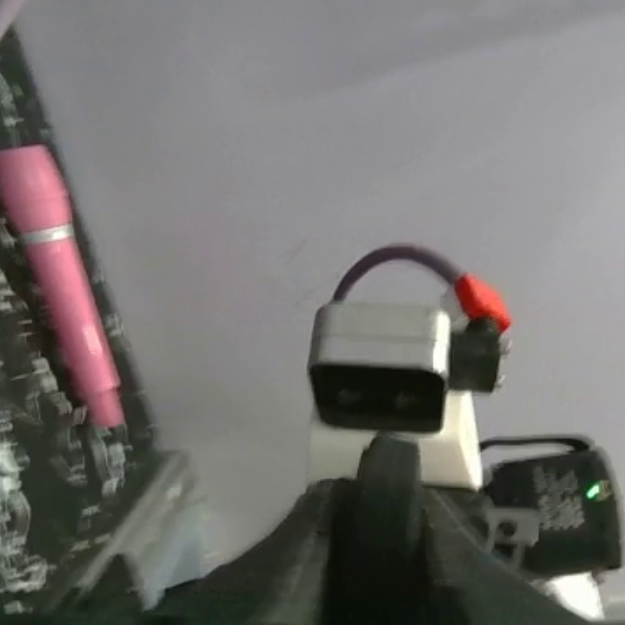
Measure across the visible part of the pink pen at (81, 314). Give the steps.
True size ≈ 23.3 cm
Endpoints: (15, 149), (122, 417)
Size in pixels = sqrt((122 - 15)^2 + (417 - 149)^2) = 289 px
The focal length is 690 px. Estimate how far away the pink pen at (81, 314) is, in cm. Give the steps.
Distance from the camera = focal length * true size / size in pixels = 690 * 23.3 / 289 = 55.6 cm
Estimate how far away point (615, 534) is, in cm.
28.9
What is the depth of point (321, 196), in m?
0.652
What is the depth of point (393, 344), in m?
0.201
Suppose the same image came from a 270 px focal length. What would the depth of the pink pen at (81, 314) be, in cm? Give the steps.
Distance from the camera = focal length * true size / size in pixels = 270 * 23.3 / 289 = 21.8 cm
